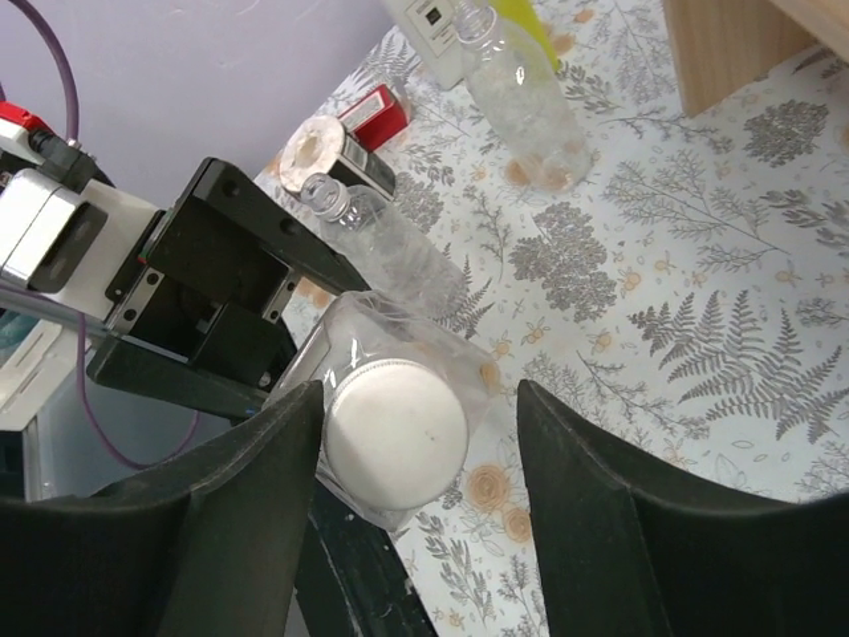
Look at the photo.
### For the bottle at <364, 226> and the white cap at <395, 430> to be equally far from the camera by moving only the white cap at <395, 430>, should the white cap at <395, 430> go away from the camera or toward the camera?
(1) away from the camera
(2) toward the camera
(1)

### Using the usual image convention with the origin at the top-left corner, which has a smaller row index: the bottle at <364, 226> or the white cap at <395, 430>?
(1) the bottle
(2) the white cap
(1)

